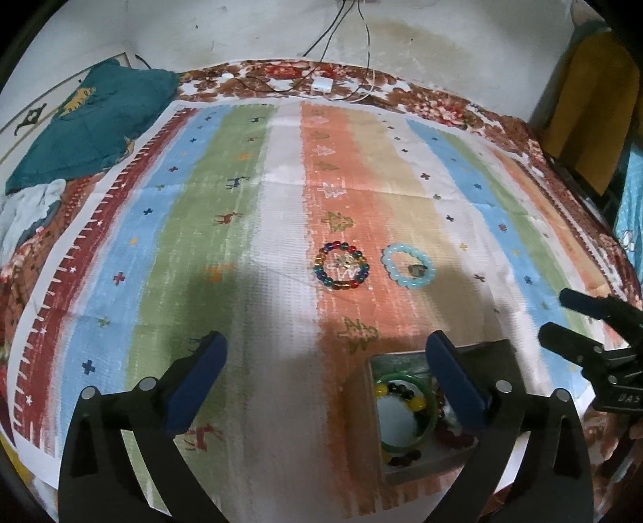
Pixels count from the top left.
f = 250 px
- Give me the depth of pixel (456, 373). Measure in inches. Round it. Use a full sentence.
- Seen from the camera, pixel (456, 373) lies at a depth of 3 in.
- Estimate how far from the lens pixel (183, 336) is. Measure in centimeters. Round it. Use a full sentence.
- In this image, the depth of pixel (183, 336) is roughly 20 cm.
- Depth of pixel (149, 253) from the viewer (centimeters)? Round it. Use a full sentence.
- Looking through the camera, pixel (149, 253) is about 24 cm away.
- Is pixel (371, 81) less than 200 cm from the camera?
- Yes
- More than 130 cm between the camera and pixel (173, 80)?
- No
